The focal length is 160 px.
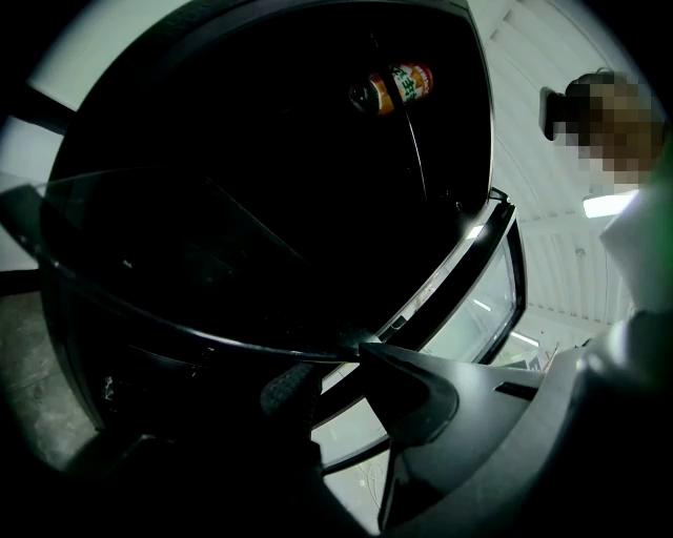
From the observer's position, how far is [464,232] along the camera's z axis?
0.244m

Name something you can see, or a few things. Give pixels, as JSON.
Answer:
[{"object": "orange-labelled bottle", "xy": [411, 84]}]

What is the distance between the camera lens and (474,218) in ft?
0.791

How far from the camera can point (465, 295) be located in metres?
0.202
